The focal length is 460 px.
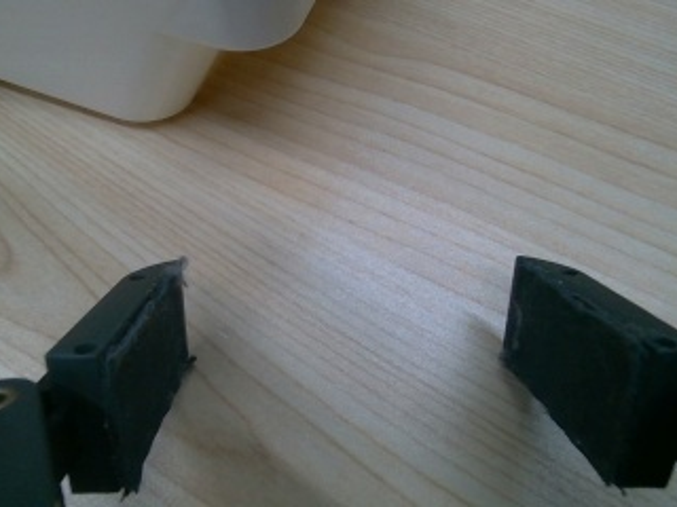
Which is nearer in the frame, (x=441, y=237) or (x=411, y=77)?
(x=441, y=237)

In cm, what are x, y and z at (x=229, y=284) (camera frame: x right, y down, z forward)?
(-2.8, 0.8, 11.5)

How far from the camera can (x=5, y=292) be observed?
0.363 feet

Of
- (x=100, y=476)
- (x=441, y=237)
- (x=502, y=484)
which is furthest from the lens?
(x=441, y=237)

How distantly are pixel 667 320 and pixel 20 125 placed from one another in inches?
7.45

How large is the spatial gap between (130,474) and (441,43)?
0.524 feet

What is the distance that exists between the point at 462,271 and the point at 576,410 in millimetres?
51

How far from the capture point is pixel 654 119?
0.494 ft

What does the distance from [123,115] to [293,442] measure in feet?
0.341

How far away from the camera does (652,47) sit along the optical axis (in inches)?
6.60

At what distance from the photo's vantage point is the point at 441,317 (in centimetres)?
11.5

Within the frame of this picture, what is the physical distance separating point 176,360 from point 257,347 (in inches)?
0.97

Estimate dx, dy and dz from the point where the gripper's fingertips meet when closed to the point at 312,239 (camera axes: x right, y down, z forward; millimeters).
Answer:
(-8, -10, 10)

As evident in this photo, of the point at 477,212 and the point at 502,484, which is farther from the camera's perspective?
the point at 477,212

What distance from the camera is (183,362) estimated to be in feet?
0.337

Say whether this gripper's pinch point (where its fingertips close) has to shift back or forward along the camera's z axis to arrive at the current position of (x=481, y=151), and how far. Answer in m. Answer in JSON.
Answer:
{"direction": "forward", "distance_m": 0.027}

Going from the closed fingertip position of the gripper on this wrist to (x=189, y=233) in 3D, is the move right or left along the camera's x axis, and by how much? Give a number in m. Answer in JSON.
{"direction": "left", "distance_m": 0.041}

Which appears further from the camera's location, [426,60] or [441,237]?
[426,60]

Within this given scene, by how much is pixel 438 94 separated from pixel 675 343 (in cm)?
10.8

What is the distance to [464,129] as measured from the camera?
0.144m

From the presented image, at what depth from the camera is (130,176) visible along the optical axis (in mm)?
129

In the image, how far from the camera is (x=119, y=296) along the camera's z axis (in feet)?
0.241

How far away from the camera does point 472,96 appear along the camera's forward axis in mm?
151

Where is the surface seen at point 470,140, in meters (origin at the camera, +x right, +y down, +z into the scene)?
(0.040, -0.034, 0.142)

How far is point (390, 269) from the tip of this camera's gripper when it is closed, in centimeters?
1.5

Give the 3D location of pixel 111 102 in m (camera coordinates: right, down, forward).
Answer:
(-0.066, -0.044, 0.129)

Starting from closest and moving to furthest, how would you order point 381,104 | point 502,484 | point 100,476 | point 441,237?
point 100,476 < point 502,484 < point 441,237 < point 381,104
